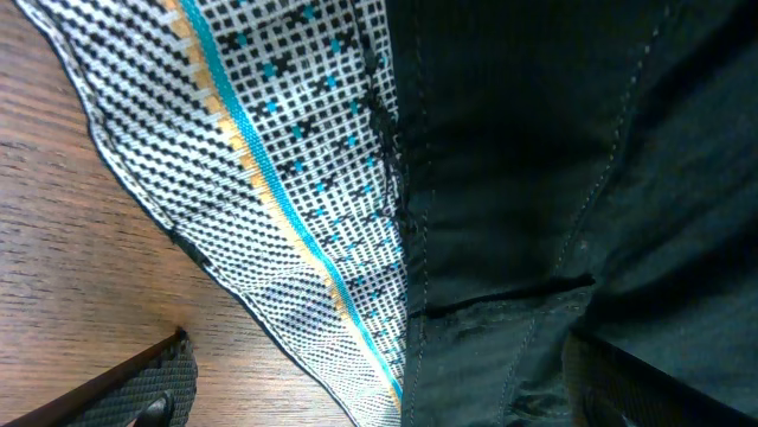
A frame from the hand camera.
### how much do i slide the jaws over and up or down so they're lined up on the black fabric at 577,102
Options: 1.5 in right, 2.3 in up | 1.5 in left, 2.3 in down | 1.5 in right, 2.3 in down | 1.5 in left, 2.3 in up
1.5 in right, 2.3 in up

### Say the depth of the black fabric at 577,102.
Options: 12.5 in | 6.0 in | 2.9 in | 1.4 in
2.9 in

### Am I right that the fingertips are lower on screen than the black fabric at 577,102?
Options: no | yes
yes

